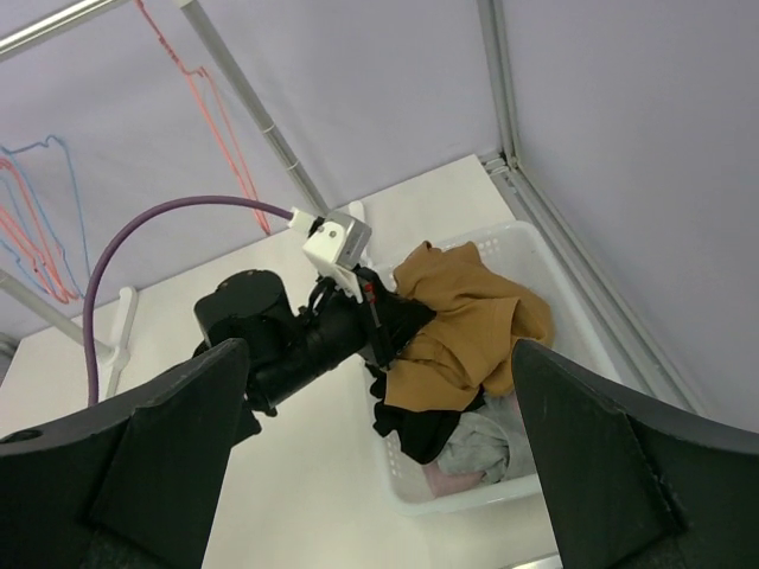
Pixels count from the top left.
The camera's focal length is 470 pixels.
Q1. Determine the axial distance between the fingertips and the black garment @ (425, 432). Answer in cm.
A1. 11.9 cm

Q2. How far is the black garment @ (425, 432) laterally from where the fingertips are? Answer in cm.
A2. 4.5 cm to the right

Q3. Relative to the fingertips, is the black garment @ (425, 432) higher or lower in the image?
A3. lower

